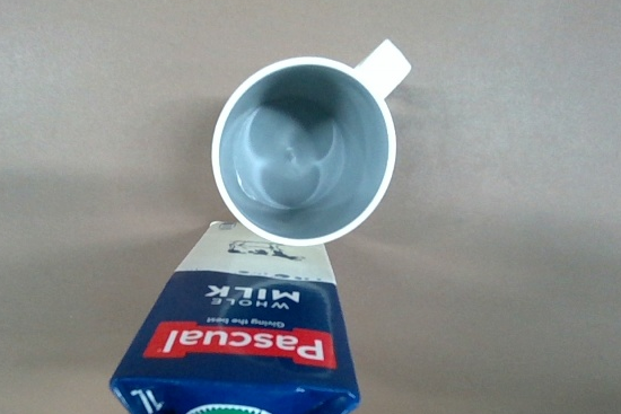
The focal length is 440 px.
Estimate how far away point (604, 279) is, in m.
0.314
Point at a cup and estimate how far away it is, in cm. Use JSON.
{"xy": [304, 140], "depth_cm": 27.6}
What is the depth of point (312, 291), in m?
0.164
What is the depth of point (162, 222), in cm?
29.8
